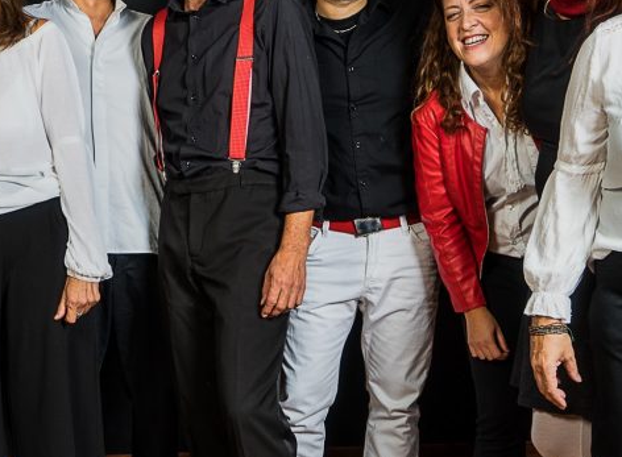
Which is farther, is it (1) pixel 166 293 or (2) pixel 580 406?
(1) pixel 166 293

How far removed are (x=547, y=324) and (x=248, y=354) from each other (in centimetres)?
73

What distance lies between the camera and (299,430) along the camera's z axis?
2913 mm

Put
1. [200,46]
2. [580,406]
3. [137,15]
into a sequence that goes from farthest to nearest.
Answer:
[137,15] > [200,46] > [580,406]

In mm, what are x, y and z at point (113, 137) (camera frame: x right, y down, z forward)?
(-535, -246, 3054)

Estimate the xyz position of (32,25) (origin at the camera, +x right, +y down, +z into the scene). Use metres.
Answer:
(-0.63, -0.46, 2.55)

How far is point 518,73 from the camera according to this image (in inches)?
99.1

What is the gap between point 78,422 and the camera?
2.61 meters

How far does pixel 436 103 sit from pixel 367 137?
0.23 metres

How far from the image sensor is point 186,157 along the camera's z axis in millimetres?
2639

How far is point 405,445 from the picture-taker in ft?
9.79

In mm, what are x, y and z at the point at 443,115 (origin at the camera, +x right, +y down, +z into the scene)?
(312, -266, 2663)

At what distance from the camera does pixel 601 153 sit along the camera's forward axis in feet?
6.81

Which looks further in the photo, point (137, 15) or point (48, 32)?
point (137, 15)

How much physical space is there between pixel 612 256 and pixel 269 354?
86 cm

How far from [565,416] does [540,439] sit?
124 mm

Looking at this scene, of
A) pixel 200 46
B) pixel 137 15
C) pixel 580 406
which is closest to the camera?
pixel 580 406

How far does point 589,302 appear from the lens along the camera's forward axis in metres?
2.15

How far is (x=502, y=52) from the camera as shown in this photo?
2565 mm

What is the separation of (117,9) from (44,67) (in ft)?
2.20

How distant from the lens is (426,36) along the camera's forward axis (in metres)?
2.74

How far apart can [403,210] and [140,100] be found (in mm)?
775

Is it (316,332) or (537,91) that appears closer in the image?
(537,91)
